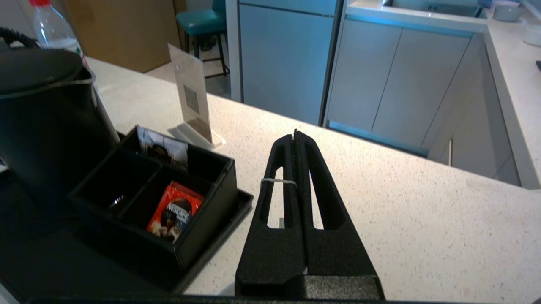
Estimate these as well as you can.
> how far between the surface at (110, 67) and the surface at (159, 49)
(Unit: metres) Roughly is fine. Just the number.
2.2
> how far between the surface at (238, 29) and the surface at (287, 115)
(Unit: metres) Roughly is fine. Just the number.
0.6
> how far between the surface at (149, 52) and the surface at (211, 192)
(Unit: metres) Roughly is fine. Just the number.
2.8
> Nearer to camera: the surface at (110, 67), or the surface at (287, 115)?
surface at (110, 67)
